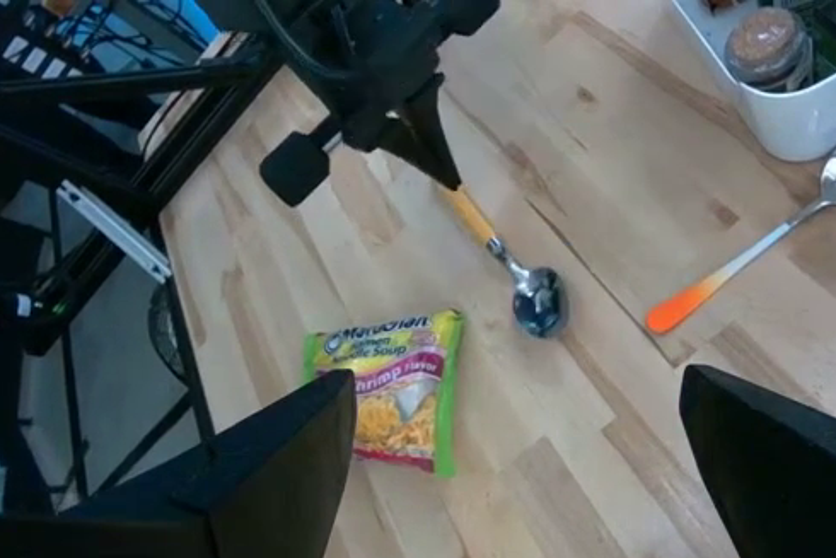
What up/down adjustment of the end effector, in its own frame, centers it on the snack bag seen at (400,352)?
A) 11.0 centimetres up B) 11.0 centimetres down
B) 11.0 centimetres down

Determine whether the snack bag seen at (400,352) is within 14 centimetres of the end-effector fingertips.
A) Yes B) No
B) No

